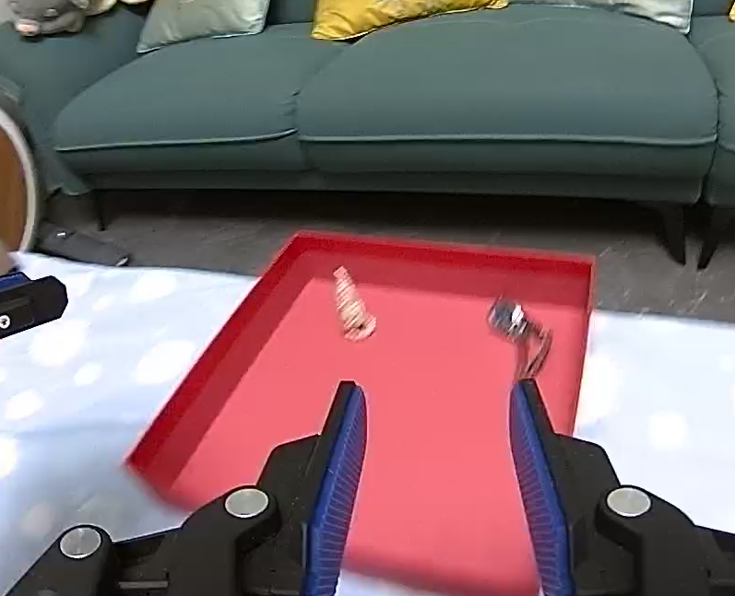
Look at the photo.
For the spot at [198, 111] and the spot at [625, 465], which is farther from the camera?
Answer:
That's the spot at [198, 111].
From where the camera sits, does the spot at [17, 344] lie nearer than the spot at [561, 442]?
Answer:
No.
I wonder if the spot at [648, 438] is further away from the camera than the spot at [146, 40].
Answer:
No.
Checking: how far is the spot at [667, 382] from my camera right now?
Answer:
33 cm, roughly.
